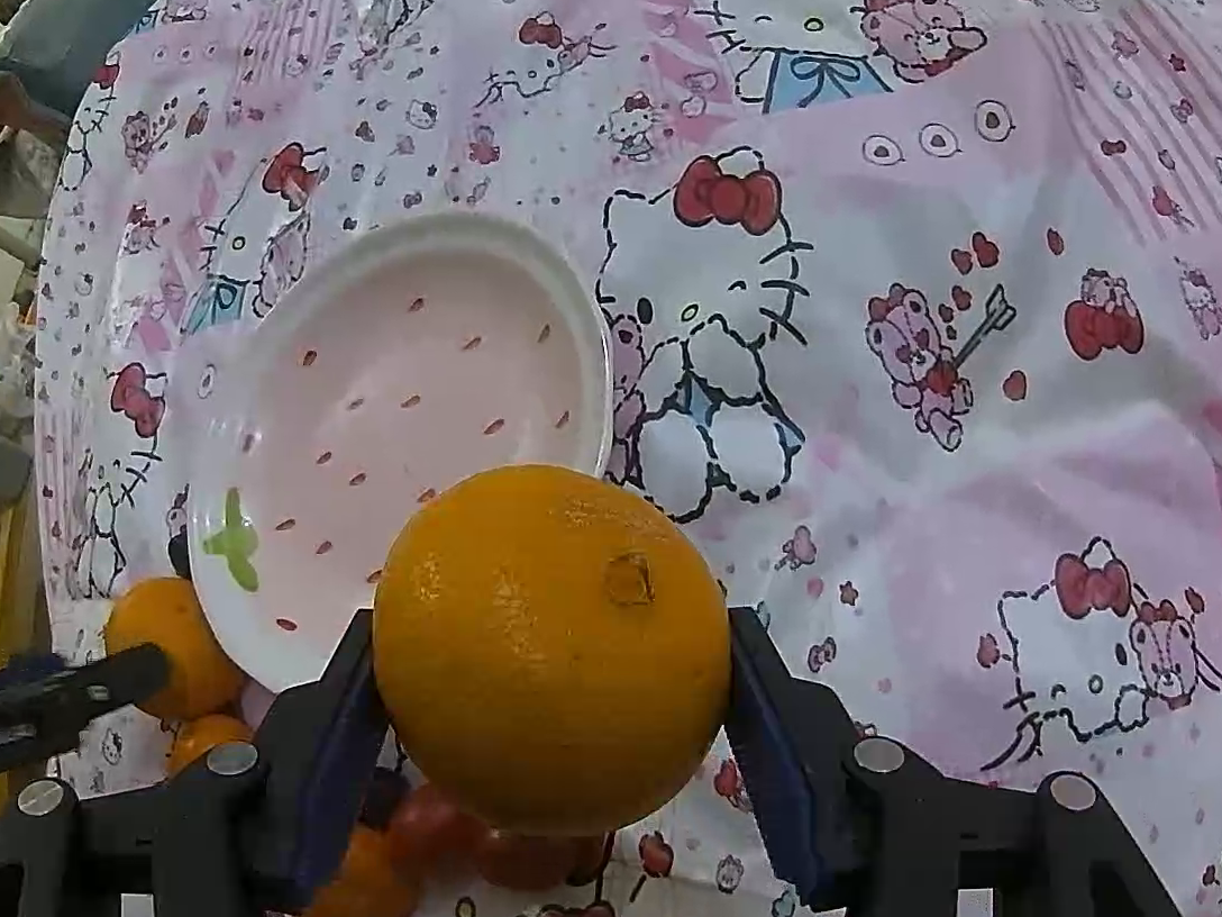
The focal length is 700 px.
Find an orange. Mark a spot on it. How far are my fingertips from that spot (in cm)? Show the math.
Where the fingertips would meet: at (562, 639), depth ≈ 12.9 cm
Orange: at (548, 630), depth ≈ 9.1 cm
Forward = object depth − fingertip depth = 9.1 − 12.9 = -3.8 cm
Right of the fingertips ≈ -0.2 cm
Down from the fingertips ≈ -1.2 cm
Total distance = √(forward² + right² + down²) = √((-3.8)² + (-0.2)² + (-1.2)²) = 4.0 cm
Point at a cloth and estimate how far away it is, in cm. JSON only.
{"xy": [985, 108], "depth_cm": 18.9}
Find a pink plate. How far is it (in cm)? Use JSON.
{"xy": [443, 352], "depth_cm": 28.3}
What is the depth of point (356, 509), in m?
0.27
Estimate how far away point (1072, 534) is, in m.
0.15
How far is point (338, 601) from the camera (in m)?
0.26
